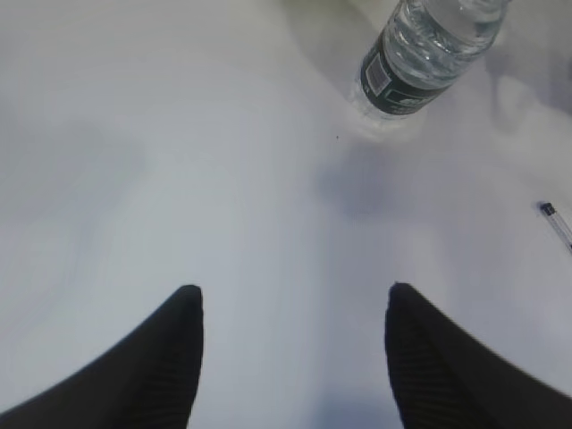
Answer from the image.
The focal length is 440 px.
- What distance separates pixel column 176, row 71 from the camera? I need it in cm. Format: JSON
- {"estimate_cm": 34.9}
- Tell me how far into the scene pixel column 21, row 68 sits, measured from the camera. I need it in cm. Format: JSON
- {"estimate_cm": 33.6}
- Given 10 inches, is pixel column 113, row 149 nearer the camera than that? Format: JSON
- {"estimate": false}
